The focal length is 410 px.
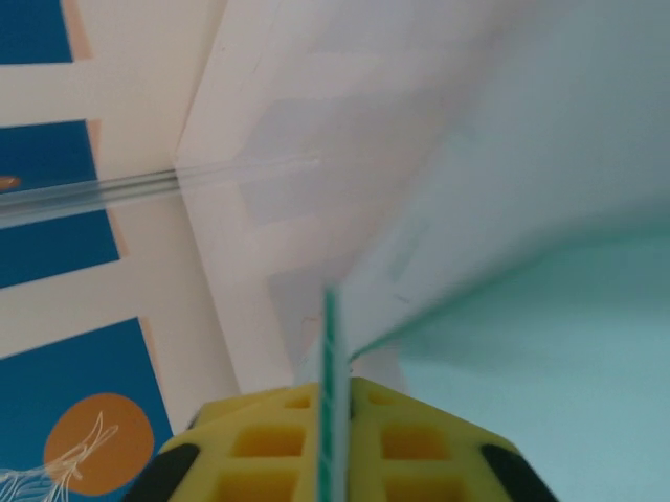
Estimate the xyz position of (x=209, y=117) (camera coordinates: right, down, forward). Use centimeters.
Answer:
(-14.7, -15.9, 48.9)

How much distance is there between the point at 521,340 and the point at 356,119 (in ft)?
0.489

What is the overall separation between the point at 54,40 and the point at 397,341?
38.2 cm

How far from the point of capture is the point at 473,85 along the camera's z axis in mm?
168

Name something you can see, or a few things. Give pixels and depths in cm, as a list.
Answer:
- sheet (544, 314): 16.4 cm

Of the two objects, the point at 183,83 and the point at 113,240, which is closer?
the point at 183,83

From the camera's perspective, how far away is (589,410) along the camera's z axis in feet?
0.517

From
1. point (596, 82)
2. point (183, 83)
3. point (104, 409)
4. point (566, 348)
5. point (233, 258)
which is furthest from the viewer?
point (104, 409)

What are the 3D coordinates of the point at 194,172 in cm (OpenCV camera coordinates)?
(-21.3, -12.2, 63.1)

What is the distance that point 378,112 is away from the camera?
0.732ft

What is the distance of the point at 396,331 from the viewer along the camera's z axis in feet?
0.848

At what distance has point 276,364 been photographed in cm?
51.3

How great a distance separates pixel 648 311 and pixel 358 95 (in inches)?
6.79

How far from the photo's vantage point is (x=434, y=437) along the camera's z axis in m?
0.067

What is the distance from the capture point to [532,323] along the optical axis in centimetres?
17.0

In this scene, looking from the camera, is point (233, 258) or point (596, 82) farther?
point (233, 258)

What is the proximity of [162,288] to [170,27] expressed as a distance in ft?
1.672

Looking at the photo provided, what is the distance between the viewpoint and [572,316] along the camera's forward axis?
0.507ft
